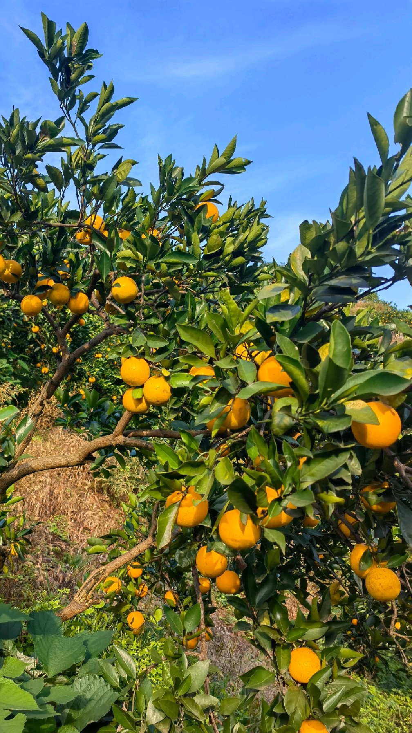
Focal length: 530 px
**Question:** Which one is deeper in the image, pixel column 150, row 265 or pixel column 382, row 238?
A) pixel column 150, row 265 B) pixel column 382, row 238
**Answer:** A

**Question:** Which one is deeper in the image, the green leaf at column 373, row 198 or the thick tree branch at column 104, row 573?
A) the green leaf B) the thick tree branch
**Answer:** B

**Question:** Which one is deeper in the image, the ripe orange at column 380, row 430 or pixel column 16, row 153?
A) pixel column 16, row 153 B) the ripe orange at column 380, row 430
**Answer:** A

